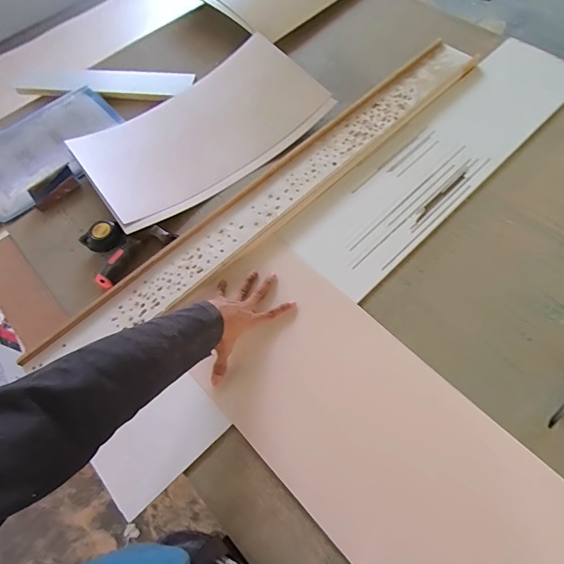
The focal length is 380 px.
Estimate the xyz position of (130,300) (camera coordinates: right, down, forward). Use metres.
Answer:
(-0.274, 0.033, 0.681)

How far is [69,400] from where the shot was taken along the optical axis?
334mm

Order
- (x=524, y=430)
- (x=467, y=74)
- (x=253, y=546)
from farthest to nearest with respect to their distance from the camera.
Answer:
(x=467, y=74) → (x=524, y=430) → (x=253, y=546)

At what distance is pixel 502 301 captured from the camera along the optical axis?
654mm

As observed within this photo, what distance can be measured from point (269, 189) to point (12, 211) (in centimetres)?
56.1

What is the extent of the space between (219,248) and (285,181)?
0.198 meters

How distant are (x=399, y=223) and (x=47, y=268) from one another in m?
0.696

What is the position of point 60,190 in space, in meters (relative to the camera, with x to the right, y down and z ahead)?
(-0.469, -0.193, 0.794)

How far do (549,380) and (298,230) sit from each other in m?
0.483

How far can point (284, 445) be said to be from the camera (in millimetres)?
638

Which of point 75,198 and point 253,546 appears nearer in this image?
point 253,546

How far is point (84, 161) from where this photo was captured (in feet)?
2.764

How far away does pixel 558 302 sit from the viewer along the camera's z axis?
2.099 ft

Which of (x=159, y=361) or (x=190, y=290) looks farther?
(x=190, y=290)

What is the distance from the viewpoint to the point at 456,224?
725 millimetres

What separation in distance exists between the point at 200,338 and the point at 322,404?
0.271m

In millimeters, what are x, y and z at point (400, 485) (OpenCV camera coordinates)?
(192, 331, 610)

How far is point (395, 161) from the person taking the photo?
79.3 centimetres

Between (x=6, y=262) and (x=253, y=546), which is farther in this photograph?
(x=6, y=262)

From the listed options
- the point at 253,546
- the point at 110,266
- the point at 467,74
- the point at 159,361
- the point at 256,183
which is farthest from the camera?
the point at 467,74

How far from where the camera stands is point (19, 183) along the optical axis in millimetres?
809

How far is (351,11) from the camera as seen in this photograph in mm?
1008

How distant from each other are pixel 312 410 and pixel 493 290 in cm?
38.4
